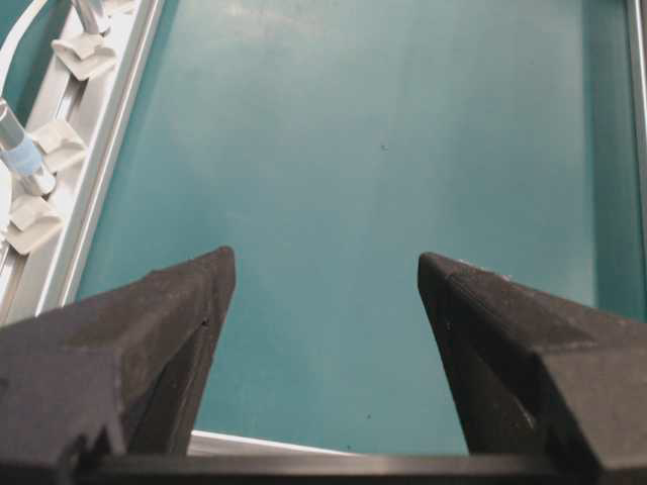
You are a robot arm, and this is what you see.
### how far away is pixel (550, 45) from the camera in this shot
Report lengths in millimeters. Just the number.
331

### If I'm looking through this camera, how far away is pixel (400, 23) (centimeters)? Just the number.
33.2

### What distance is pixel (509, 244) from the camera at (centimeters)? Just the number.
28.4

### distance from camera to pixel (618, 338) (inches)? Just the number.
3.9

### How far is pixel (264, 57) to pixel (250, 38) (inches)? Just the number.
0.5

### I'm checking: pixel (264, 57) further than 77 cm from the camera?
No.

